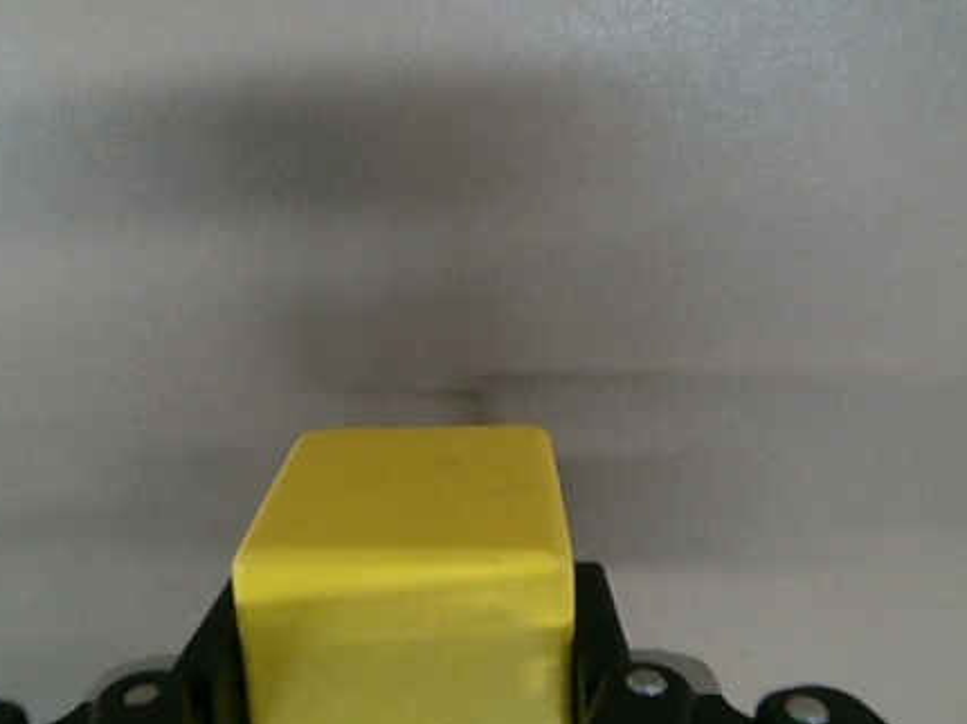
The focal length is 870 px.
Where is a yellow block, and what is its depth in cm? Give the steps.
Position in the image: (408, 560)
Edges: (239, 626), (572, 626)
Size in pixels = 572 - 239 = 333 px
Physical size: about 5.0 cm
Distance from the camera = focal length * physical size / size in pixels = 870 * 5.0 / 333 = 13.1 cm
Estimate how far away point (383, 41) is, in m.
0.182
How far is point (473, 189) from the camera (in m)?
0.188
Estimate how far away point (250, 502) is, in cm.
20.8
